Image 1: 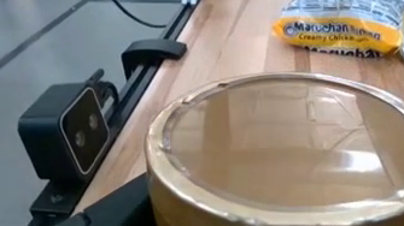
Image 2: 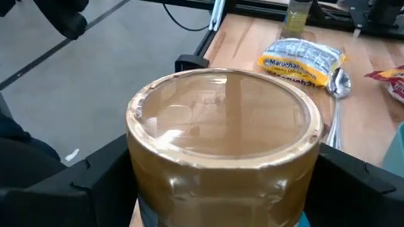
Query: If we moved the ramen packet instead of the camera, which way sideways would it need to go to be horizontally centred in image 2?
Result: Left.
